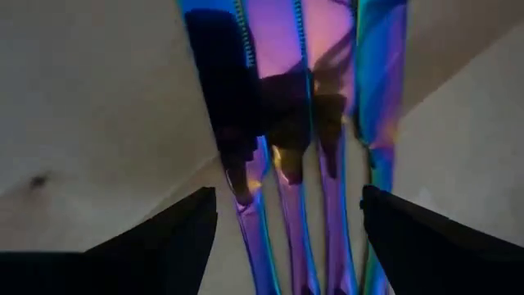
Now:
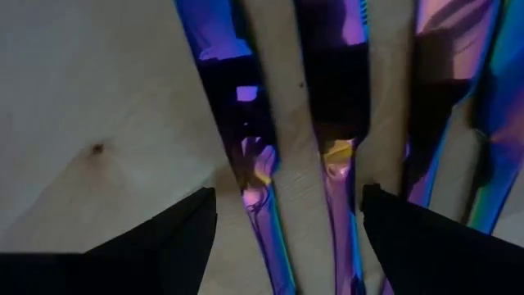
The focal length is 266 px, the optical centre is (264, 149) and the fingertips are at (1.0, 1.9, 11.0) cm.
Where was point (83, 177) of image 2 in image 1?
[22, 208]
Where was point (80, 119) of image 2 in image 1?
[22, 152]
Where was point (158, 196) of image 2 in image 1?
[103, 222]
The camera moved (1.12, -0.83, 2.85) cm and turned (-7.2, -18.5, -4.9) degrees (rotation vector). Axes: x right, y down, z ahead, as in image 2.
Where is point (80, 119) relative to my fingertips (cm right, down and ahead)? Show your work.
Match in image 1: (22, 152)
Lens distortion: small
Corrected for the turn = (22, 152) rotated by (7.2, 18.5, 4.9) degrees = (147, 107)
Shift in x = 147 − 80 = 67 px
Pixels from centre = 147 − 264 = -117 px
Depth = (focal length × move right − pixels from centre × move ahead) ÷ shift = (266 × 1.12 − (-117) × 2.85) ÷ 67 = (297.92 − (-333.45)) ÷ 67 = 631.37 ÷ 67 = 9.4 cm
Right of the camera = (x − centre x) × depth ÷ focal length = (80 − 264) × 9.4 ÷ 266 = -6.5 cm
Down from the camera = (y − centre y) × depth ÷ focal length = (119 − 149) × 9.4 ÷ 266 = -1.1 cm
Offset = (right, down, depth) − fingertips = (-6.5, -1.1, 9.4) − (1.0, 1.9, 11.0) = (-7.5, -3.0, -1.6) cm
If I closed now, would that point be between the fingertips? no
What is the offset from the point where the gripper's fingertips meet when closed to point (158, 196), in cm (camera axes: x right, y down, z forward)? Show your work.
Match in image 1: (103, 222)
Lens distortion: small
Corrected for the turn = (103, 222) rotated by (7.2, 18.5, 4.9) degrees = (203, 172)
Shift in x = 203 − 158 = 45 px
Pixels from centre = 203 − 264 = -61 px
Depth = (focal length × move right − pixels from centre × move ahead) ÷ shift = (266 × 1.12 − (-61) × 2.85) ÷ 45 = (297.92 − (-173.85)) ÷ 45 = 471.77 ÷ 45 = 10.5 cm
Right of the camera = (x − centre x) × depth ÷ focal length = (158 − 264) × 10.5 ÷ 266 = -4.2 cm
Down from the camera = (y − centre y) × depth ÷ focal length = (196 − 149) × 10.5 ÷ 266 = 1.9 cm
Offset = (right, down, depth) − fingertips = (-4.2, 1.9, 10.5) − (1.0, 1.9, 11.0) = (-5.2, 0.0, -0.5) cm
If I closed now, would that point be between the fingertips? no
